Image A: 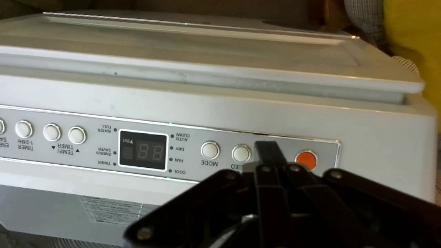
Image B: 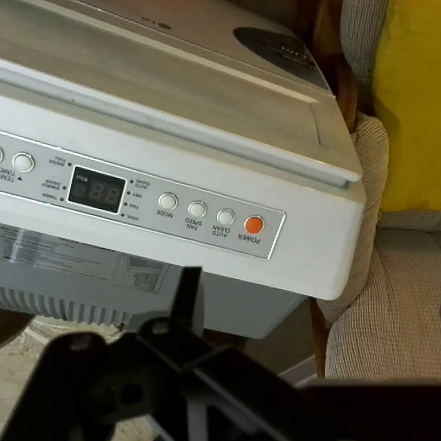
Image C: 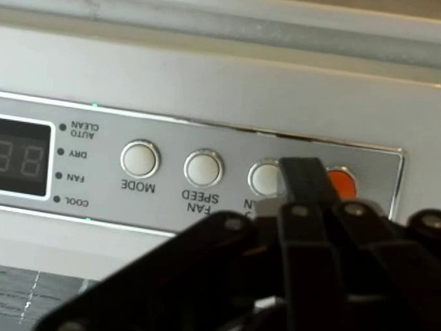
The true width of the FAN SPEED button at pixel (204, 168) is 0.6in.
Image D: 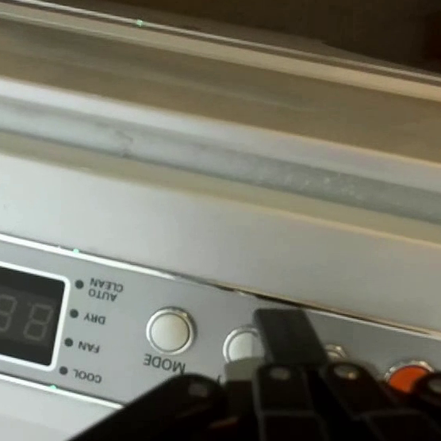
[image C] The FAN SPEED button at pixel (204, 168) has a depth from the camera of 7.5in.
